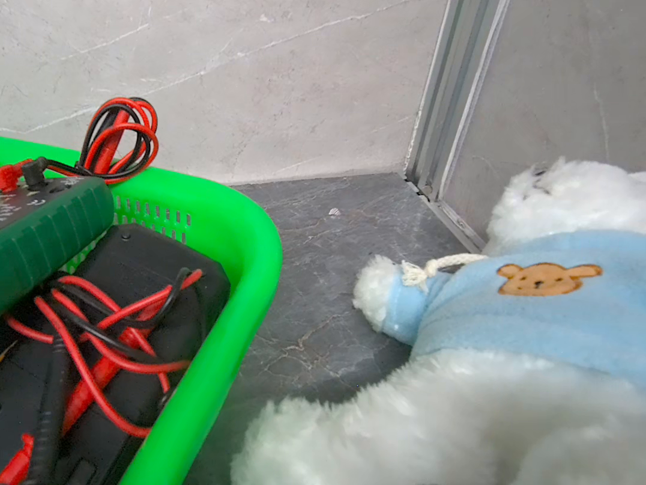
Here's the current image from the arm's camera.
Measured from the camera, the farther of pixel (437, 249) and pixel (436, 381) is pixel (437, 249).
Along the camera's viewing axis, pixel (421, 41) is 429mm out.
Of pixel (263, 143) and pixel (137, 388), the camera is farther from pixel (263, 143).
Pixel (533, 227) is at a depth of 262mm.
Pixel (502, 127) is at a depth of 409mm.
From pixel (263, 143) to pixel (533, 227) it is 264mm.
